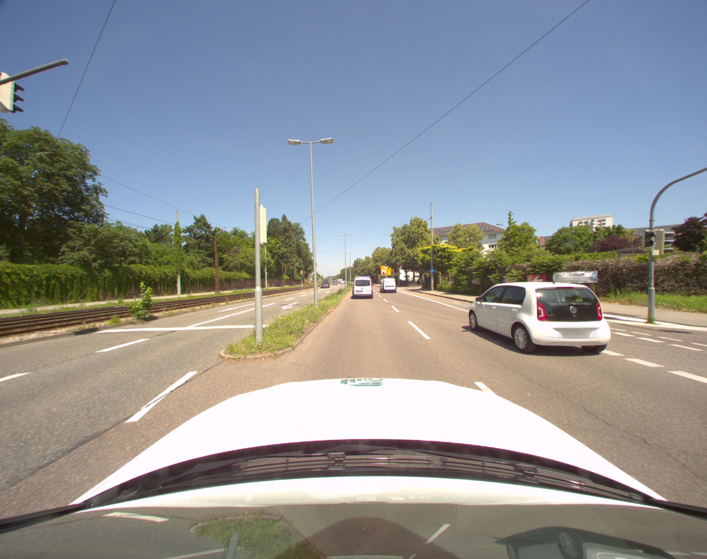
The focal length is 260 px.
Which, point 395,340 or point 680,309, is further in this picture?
point 680,309

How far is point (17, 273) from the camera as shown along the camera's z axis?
17.2 metres

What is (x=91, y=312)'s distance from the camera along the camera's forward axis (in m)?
15.8

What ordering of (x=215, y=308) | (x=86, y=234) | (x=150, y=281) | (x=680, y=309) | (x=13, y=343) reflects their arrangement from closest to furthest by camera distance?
(x=13, y=343) → (x=680, y=309) → (x=215, y=308) → (x=86, y=234) → (x=150, y=281)

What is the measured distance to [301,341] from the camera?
666 cm

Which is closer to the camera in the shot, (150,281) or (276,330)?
(276,330)

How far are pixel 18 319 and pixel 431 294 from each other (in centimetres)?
2901

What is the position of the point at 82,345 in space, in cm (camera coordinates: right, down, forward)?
(-752, 181, 720)

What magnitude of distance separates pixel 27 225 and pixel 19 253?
92.8 inches

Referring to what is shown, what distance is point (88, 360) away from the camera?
5600 millimetres

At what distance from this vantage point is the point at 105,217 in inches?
948

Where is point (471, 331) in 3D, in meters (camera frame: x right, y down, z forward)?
(3.30, 1.55, 7.70)

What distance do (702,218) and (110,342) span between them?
8194cm

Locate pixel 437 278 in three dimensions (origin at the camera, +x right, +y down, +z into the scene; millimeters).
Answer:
(9892, 36, 33029)

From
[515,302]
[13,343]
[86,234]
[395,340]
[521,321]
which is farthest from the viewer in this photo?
[86,234]

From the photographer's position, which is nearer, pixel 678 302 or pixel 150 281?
pixel 678 302

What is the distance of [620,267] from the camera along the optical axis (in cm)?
1464

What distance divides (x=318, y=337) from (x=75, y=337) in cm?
813

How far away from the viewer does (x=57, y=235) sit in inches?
888

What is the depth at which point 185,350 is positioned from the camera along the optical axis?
6.15 metres

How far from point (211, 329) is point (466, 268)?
71.2 feet

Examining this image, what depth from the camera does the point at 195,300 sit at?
1022 inches

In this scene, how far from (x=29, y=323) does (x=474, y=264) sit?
89.1 feet
